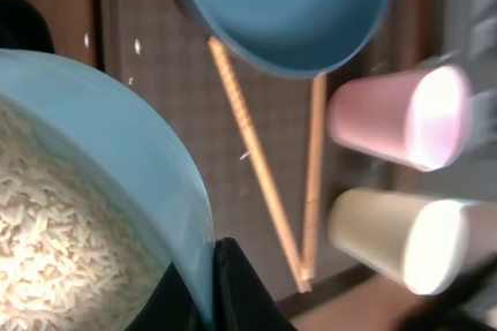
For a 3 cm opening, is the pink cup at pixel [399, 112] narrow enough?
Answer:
No.
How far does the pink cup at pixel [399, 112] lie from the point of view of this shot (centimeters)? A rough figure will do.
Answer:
Roughly 27 cm.
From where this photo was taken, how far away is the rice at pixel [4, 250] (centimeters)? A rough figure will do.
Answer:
Roughly 13 cm.
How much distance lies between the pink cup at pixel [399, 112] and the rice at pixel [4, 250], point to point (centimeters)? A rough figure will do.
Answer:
Roughly 26 cm.
